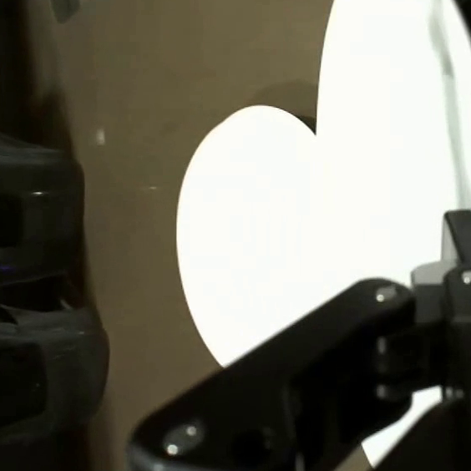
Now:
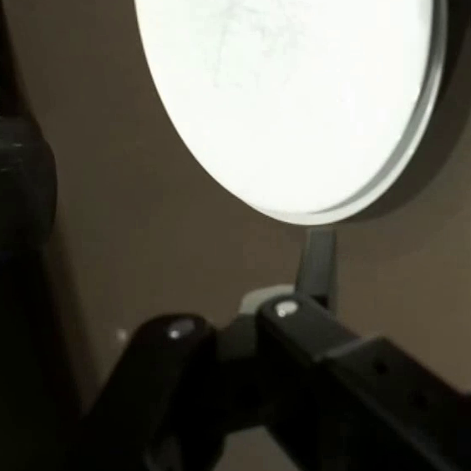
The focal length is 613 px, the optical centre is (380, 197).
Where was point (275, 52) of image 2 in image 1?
[281, 283]
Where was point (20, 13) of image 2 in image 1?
[96, 227]
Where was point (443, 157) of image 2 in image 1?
hidden
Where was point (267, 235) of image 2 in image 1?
hidden
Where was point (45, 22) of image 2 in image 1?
[115, 236]
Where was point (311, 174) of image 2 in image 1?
hidden
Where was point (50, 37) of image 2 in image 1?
[117, 247]
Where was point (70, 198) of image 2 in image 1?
[117, 377]
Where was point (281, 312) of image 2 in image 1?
on the gripper
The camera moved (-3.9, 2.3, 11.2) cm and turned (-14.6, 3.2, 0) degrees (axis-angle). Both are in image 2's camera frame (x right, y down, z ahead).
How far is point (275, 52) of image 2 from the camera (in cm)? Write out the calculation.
Same point in image 1: (281, 283)
Lens distortion: small
With the camera's turn undone = (281, 283) rotated by (14.6, -3.2, 0) degrees = (246, 126)
Parallax in y = 126 - 52 = 74 px
Pixels from centre = 126 - 197 = -71 px
Depth = (focal length × move down - pixels from centre × move ahead) / parallax = (613 × 2.3 - (-71) × 11.2) / 74 = (1409.9 - (-795.2)) / 74 = 2205.1 / 74 = 29.8 cm
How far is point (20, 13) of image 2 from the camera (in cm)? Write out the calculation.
Same point in image 1: (96, 227)
Lens distortion: small
With the camera's turn undone = (96, 227) rotated by (14.6, -3.2, 0) degrees = (47, 68)
Parallax in y = 68 - 13 = 55 px
Pixels from centre = 68 - 197 = -129 px
Depth = (focal length × move down - pixels from centre × move ahead) / parallax = (613 × 2.3 - (-129) × 11.2) / 55 = (1409.9 - (-1444.8)) / 55 = 2854.7 / 55 = 51.9 cm
